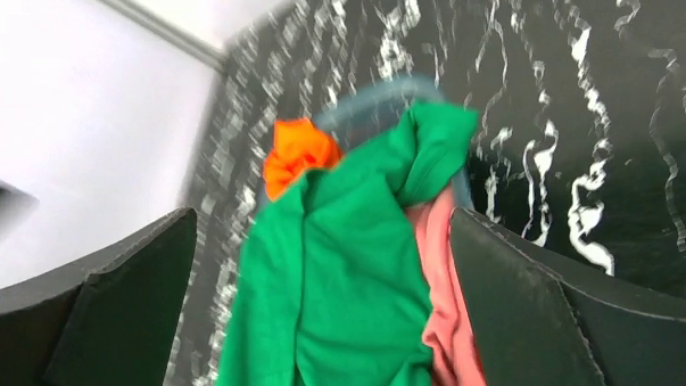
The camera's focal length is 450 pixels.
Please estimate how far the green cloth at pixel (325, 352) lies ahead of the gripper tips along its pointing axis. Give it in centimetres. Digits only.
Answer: 1.6
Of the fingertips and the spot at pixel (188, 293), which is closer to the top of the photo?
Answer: the fingertips
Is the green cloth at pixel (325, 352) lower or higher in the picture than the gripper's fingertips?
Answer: lower
